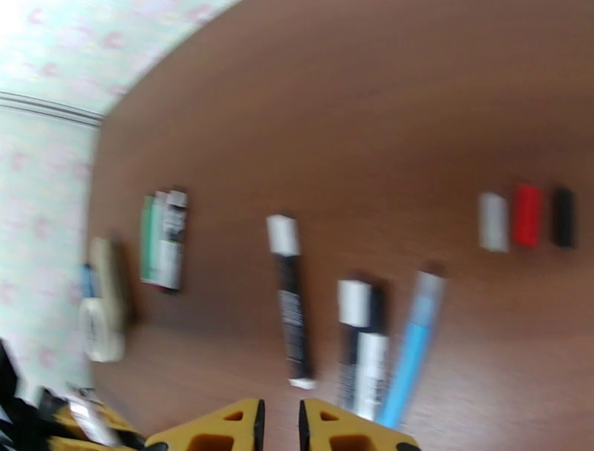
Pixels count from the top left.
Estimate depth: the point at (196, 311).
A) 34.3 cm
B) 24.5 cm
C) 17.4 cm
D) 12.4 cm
A)
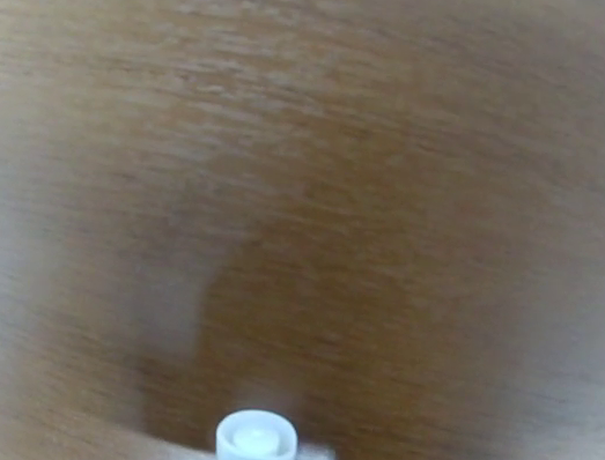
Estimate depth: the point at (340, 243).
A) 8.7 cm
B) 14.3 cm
A)
